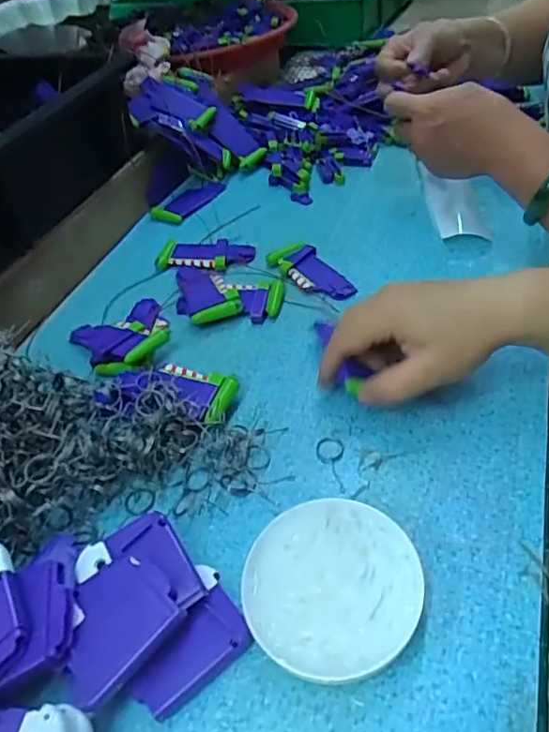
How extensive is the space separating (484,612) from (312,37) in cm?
98.3

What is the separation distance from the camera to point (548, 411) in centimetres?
37.9

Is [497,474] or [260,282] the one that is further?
[260,282]

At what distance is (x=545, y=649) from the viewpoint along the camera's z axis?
282mm

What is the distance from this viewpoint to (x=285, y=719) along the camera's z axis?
10.88 inches

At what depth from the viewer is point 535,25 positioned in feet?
2.049

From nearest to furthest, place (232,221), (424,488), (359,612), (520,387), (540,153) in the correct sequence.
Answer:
(359,612) < (424,488) < (520,387) < (540,153) < (232,221)

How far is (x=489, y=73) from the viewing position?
25.83 inches

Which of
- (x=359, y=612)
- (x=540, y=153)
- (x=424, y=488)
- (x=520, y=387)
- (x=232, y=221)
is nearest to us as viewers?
(x=359, y=612)

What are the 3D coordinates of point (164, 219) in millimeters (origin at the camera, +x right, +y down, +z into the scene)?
(-117, -158, 615)

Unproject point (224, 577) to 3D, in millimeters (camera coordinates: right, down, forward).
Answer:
(-27, 118, 328)

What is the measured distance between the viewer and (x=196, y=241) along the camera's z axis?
0.579 meters

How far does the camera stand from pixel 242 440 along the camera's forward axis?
38.5cm

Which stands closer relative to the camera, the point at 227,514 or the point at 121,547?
the point at 121,547

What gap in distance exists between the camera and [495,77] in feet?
2.198

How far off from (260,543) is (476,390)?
19.0 cm

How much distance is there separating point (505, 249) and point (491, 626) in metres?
0.339

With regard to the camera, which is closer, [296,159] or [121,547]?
[121,547]

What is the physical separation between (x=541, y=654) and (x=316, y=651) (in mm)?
111

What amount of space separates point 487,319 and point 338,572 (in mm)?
173

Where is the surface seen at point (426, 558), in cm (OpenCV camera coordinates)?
(8.6, 10.7, 32.0)

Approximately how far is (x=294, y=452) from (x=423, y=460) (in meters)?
0.084

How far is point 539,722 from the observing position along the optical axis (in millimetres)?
262
